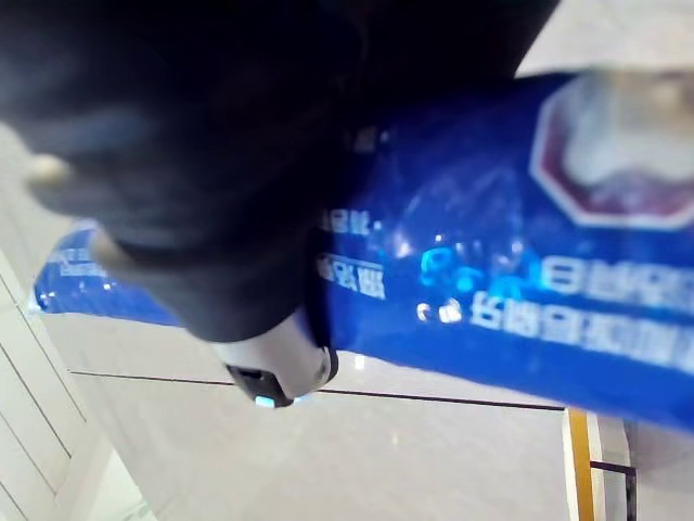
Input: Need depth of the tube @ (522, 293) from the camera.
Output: Somewhere near 5.6 cm.
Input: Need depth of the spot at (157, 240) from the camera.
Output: Somewhere near 6.6 cm.
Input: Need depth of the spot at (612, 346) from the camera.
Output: Somewhere near 5.1 cm.
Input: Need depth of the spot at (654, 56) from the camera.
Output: Somewhere near 26.9 cm.
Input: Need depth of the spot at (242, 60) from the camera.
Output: Somewhere near 5.0 cm.
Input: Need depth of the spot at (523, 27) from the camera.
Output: Somewhere near 6.4 cm.
